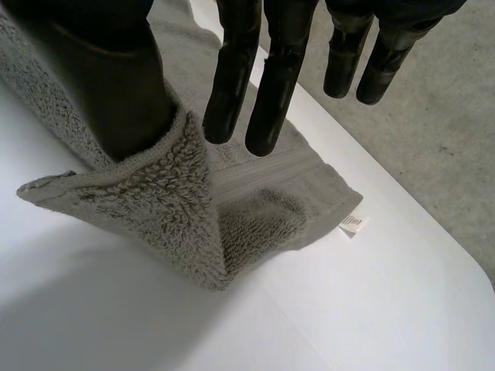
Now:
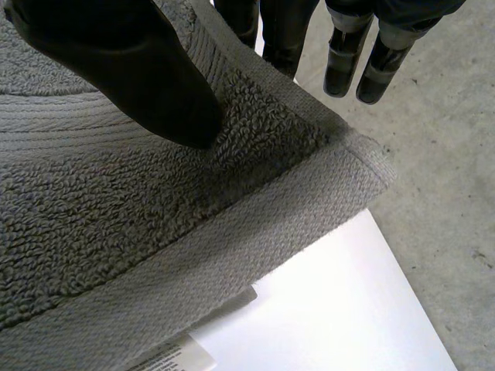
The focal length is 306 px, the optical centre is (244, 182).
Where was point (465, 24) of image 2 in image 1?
out of view
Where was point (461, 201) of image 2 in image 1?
[422, 114]
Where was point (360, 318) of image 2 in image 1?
[383, 212]
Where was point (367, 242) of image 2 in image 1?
[366, 164]
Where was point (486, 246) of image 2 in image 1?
[446, 141]
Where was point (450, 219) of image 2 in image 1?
[417, 129]
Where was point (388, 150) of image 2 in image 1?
hidden
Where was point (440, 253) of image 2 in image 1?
[417, 156]
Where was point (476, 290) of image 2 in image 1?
[447, 173]
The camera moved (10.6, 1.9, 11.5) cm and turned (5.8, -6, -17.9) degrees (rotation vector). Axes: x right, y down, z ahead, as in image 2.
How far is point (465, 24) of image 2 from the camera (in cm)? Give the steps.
Same point in image 1: out of view, so can't triangulate
Estimated depth ≈ 45.5 cm
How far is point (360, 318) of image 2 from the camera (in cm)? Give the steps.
Same point in image 1: (383, 212)
Lens distortion: small
Corrected for the turn = (383, 212) rotated by (-5.8, 6, 17.9) degrees = (404, 296)
Shift in x = 404 - 360 = 44 px
Pixels from centre = 404 - 244 = 160 px
Depth = (focal length · move right - pixels from centre · move ahead) / shift = (306 · 10.6 - 160 · 11.5) / 44 = (3243.6 - 1840) / 44 = 1403.6 / 44 = 31.9 cm
